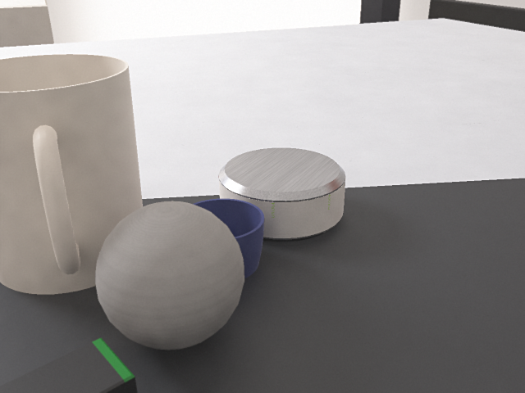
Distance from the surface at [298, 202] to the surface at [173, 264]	12.2cm
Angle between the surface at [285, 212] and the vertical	0 degrees
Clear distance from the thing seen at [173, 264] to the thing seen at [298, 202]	5.9cm
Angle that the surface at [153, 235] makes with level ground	26 degrees
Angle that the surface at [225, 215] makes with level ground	85 degrees
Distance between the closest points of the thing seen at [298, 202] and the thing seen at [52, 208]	5.1cm
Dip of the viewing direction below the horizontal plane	26 degrees
